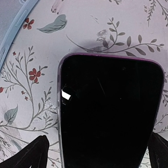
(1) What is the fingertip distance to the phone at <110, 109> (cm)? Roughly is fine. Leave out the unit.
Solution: 3
